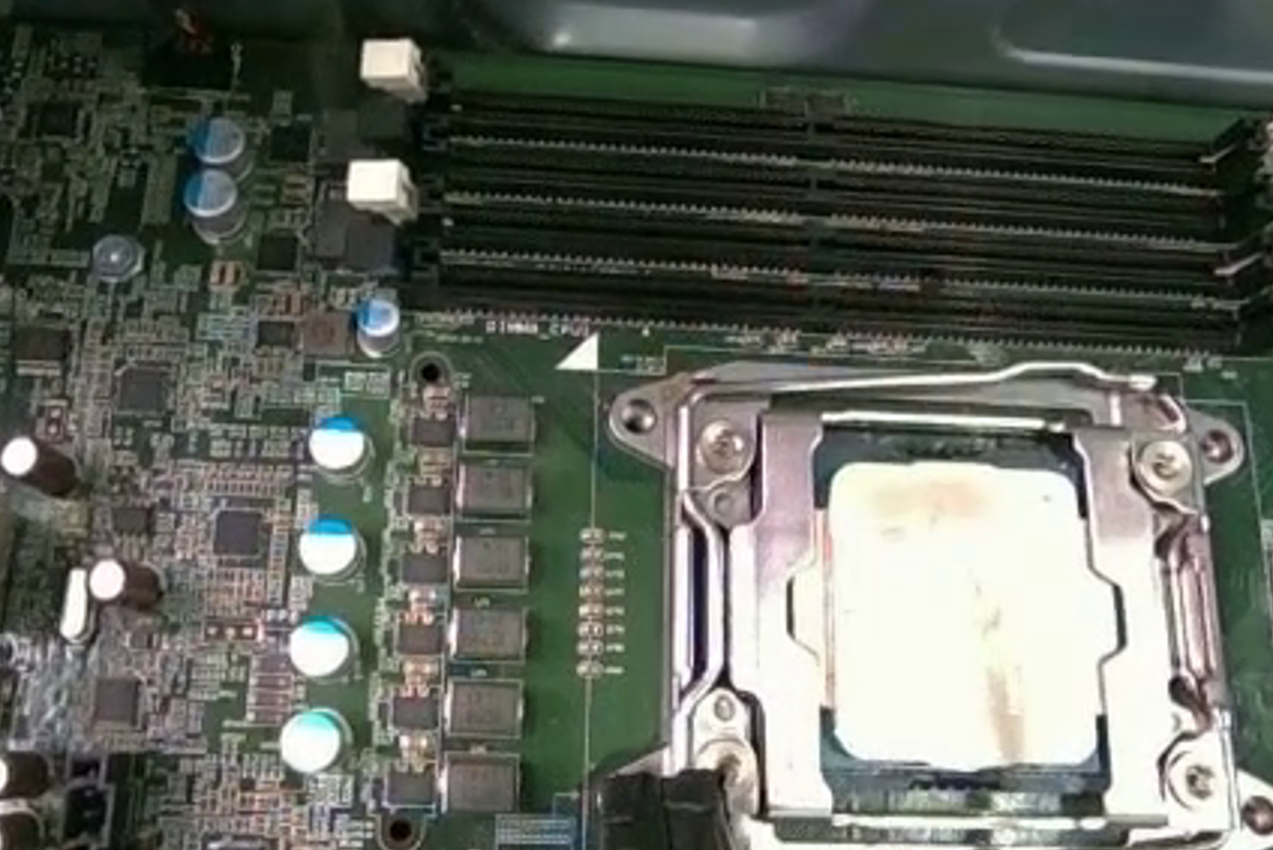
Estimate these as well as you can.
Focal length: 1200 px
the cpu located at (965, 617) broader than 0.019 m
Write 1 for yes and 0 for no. 1
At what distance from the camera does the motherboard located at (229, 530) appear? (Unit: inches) The camera is 6.9 in from the motherboard located at (229, 530).
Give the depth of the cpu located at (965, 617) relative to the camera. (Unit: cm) Roughly 17.4 cm from the viewpoint.
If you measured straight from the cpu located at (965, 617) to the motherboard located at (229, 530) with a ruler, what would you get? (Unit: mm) Approximately 109 mm.
